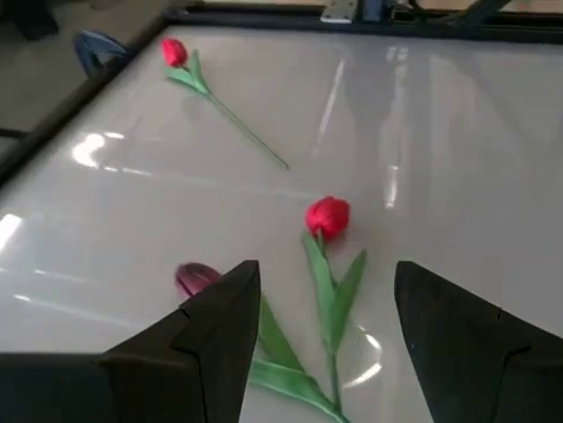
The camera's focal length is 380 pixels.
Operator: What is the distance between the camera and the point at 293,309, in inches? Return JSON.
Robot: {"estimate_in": 12.1}
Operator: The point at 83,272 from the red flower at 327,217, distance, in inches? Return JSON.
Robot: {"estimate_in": 8.9}
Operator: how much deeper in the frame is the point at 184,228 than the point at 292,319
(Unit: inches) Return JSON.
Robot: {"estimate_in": 2.8}
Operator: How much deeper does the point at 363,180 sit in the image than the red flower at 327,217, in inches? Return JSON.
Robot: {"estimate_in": 2.3}
